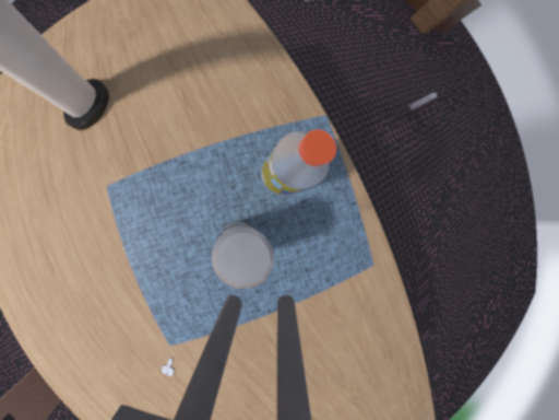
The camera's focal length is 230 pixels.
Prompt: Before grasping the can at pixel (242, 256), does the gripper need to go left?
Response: yes

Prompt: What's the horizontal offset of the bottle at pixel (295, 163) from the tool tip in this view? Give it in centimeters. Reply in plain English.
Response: Compared with the fingertips, the bottle at pixel (295, 163) sits off to the side by 2.5 cm to the right.

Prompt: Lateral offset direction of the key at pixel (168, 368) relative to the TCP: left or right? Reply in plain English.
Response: The key at pixel (168, 368) lies to the gripper's left.

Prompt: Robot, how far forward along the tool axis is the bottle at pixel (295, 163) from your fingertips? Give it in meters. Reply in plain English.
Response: Looking down the gripper's axis, the fingertips are behind the bottle at pixel (295, 163) by 0.109 m.

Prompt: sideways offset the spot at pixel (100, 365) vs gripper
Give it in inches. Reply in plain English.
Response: Measured sideways from the fingers, the position of the spot at pixel (100, 365) is 12.4 in to the left.

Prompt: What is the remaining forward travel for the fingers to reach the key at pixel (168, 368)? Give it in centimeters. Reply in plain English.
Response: Counting only the direction the gripper points, the key at pixel (168, 368) is ahead of the jaw tips by 15.8 cm.

